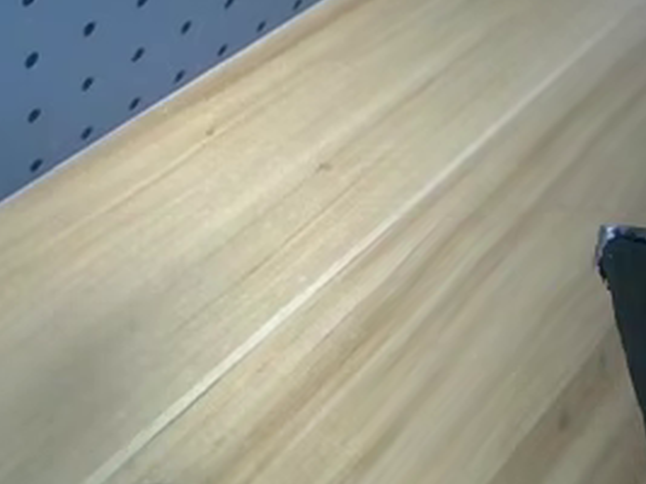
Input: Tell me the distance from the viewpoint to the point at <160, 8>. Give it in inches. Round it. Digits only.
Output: 13
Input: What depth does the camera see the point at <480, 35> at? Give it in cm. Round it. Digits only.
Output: 42
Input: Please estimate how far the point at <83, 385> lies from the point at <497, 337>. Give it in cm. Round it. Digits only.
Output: 13
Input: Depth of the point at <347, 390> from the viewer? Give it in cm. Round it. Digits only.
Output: 30
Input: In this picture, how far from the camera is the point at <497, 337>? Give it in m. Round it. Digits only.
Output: 0.32
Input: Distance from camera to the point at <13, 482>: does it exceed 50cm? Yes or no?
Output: No.
